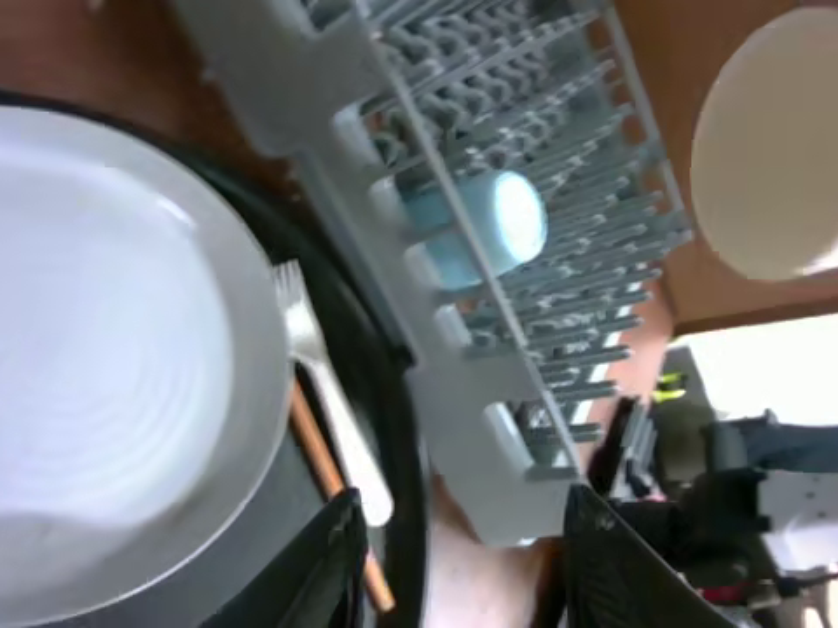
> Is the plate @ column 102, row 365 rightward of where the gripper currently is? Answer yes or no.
No.
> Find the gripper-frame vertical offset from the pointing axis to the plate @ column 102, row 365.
50 millimeters down.
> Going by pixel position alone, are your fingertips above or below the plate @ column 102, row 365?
Below.
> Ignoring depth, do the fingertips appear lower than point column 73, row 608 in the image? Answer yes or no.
No.
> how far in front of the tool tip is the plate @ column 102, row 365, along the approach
130 millimeters.
